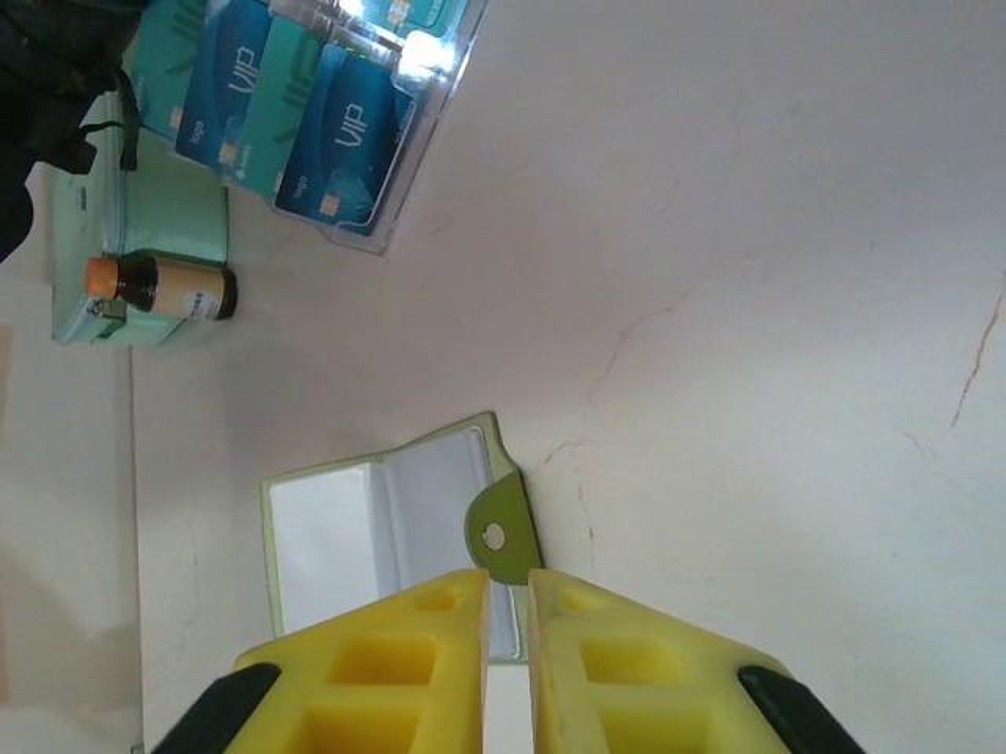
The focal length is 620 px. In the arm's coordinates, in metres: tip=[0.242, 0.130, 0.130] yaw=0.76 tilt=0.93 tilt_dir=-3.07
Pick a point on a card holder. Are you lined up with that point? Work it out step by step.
Card holder: at (393, 519)
Going straight down, the gripper lands at: (809, 513)
Gap right in the picture ≈ -0.200 m
Gap up in the picture ≈ -0.024 m
Picture right, in the arm's axes = (cos(yaw), sin(yaw)) = (cos(0.76), sin(0.76)) = (0.725, 0.689)
Picture up, in the arm's axes = (-sin(yaw), cos(yaw)) = (-0.689, 0.725)
Move = gap right * picture right + gap up * picture up = -0.200 * (0.725, 0.689) + (-0.024) * (-0.689, 0.725) = (-0.128, -0.155) m
New position = tip + move = (0.242, 0.130) + (-0.128, -0.155) = (0.114, -0.025) m
Distance to move = sqrt((-0.128)^2 + (-0.155)^2) = 0.201 m
Lined up (within 0.02 m)? 0.201 >= 0.02, so no
